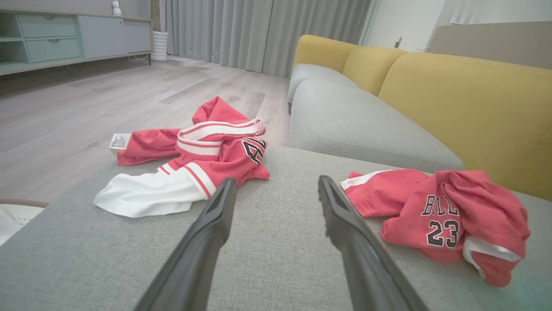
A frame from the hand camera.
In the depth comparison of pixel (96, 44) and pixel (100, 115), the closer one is pixel (100, 115).
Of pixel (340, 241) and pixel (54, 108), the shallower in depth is pixel (340, 241).
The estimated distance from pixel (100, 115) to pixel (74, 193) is 1.315 m.
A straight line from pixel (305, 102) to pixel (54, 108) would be 1.504 m long.
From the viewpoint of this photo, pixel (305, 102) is 1.073 m away.
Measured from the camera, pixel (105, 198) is 0.244 m away.
